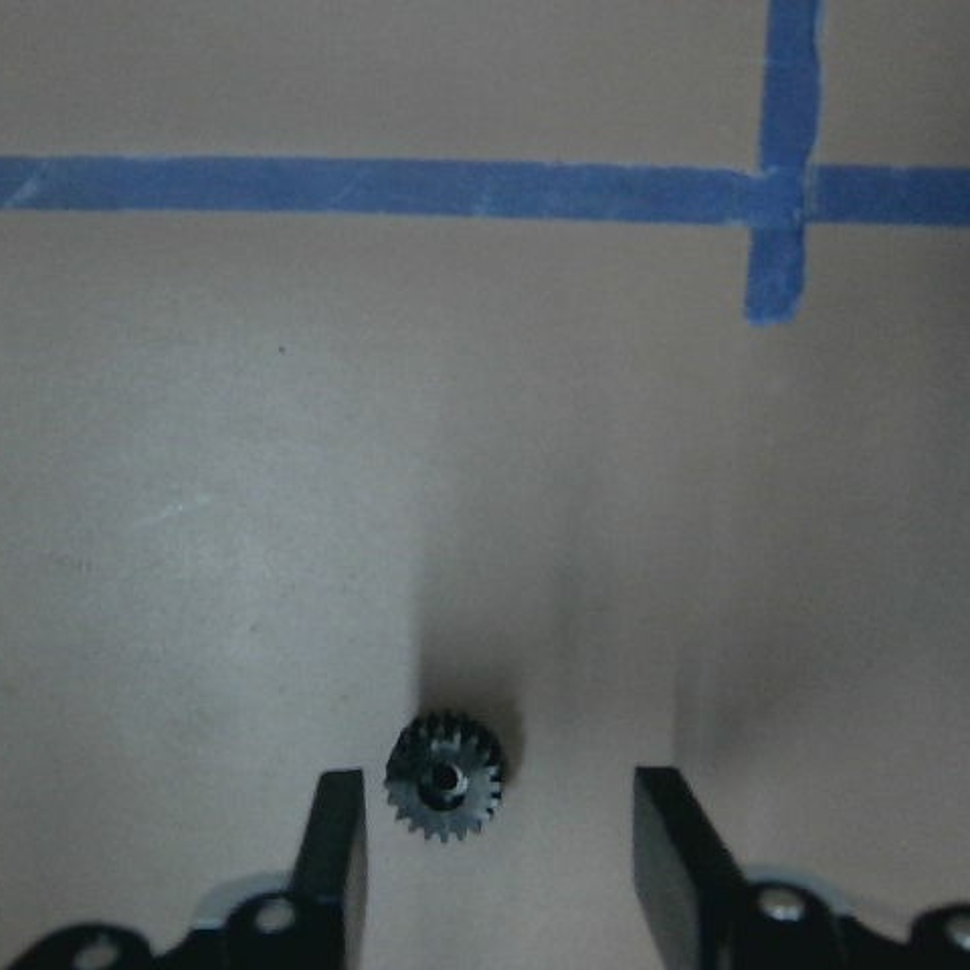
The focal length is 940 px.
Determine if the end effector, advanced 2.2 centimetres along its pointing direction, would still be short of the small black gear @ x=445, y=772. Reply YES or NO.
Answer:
NO
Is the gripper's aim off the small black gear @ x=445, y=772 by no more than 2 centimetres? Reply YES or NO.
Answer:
YES
